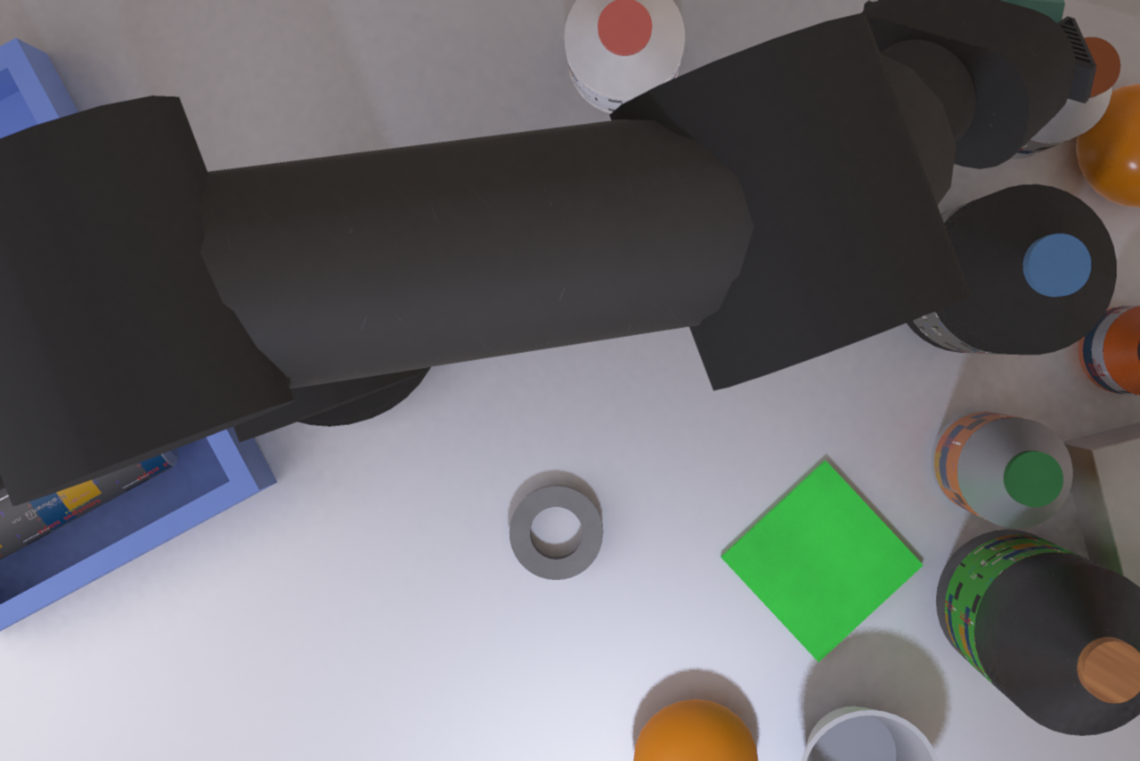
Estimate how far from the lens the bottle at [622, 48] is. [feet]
Approx. 4.2ft.
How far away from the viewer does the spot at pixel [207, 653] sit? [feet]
Approx. 4.8ft.
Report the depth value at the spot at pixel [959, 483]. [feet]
Approx. 4.4ft.
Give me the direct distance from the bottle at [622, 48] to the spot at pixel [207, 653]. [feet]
Approx. 1.5ft.
